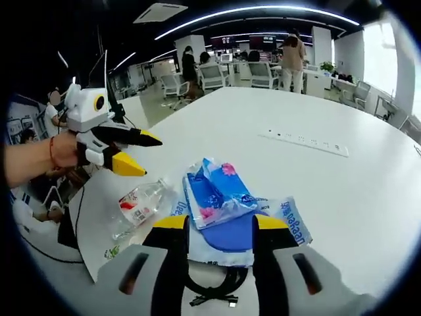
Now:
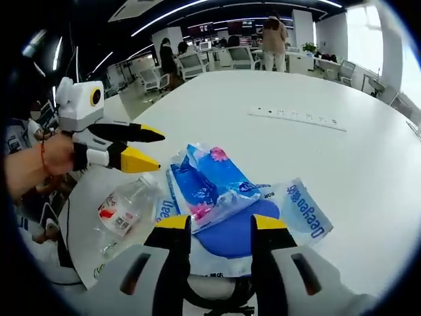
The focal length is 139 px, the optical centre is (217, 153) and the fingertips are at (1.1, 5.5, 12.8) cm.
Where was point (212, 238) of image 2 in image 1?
[214, 235]
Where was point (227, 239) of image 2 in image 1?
[227, 237]
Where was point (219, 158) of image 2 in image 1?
[228, 173]
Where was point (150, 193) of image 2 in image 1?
[167, 194]
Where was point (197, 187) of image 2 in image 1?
[207, 194]
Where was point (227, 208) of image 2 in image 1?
[229, 212]
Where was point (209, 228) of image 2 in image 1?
[214, 226]
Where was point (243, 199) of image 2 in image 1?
[242, 207]
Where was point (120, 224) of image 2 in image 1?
[137, 216]
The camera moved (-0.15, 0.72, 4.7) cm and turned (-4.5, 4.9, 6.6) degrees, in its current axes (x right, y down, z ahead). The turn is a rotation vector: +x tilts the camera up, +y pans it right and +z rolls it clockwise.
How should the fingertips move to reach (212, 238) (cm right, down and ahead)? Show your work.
Same point in image 1: (214, 235)
Lens distortion: large, but it mostly cancels out here
With the camera's turn undone = (214, 235) rotated by (4.5, -4.9, -6.6) degrees = (211, 222)
Disparity in y = 222 − 238 = -16 px
Pixels from centre = 222 − 153 = 69 px
Depth = (focal length × move down − pixels from centre × move ahead) ÷ disparity = (139 × 0.72 − 69 × 4.7) ÷ (-16) = (100.08 − 324.3) ÷ (-16) = -224.22 ÷ (-16) = 14.0 cm
Right of the camera ≈ -0.7 cm
Down from the camera ≈ 9.9 cm
Offset = (right, down, depth) − fingertips = (-0.7, 9.9, 14.0) − (1.1, 5.5, 12.8) = (-1.8, 4.4, 1.2) cm
If I closed now, would that point be between the fingertips? no
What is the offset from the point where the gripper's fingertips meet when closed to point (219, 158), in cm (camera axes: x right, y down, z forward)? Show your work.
Same point in image 1: (228, 173)
Lens distortion: small
With the camera's turn undone = (228, 173) rotated by (4.5, -4.9, -6.6) degrees = (218, 161)
Disparity in y = 161 − 158 = 3 px, too small to triangulate
Depth ≈ 24.4 cm
Right of the camera = (x − centre x) × depth ÷ focal length = (219 − 217) × 24.4 ÷ 139 = 0.4 cm
Down from the camera = (y − centre y) × depth ÷ focal length = (158 − 153) × 24.4 ÷ 139 = 0.9 cm
Offset = (right, down, depth) − fingertips = (0.4, 0.9, 24.4) − (1.1, 5.5, 12.8) = (-0.7, -4.6, 11.6) cm
If I closed now, would that point be between the fingertips? no
